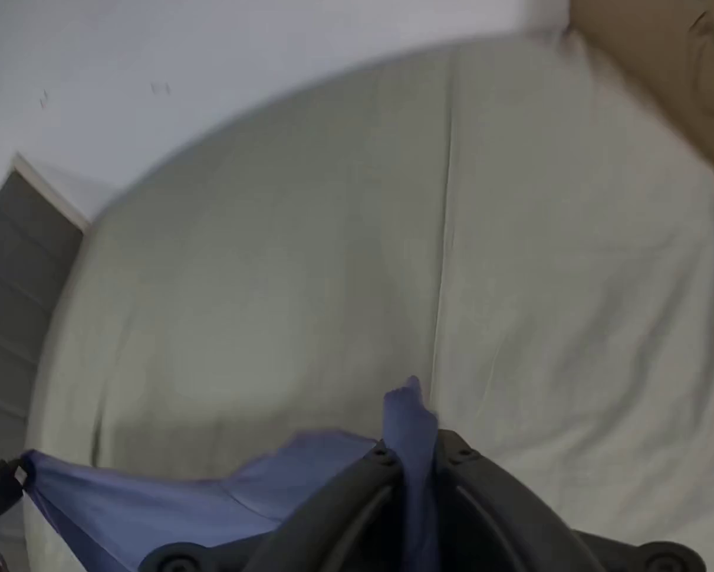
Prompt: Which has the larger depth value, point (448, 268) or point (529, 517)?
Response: point (448, 268)

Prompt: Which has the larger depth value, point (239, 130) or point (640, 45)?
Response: point (239, 130)

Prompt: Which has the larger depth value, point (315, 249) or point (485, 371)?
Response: point (315, 249)

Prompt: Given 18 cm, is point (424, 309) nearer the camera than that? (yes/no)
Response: no

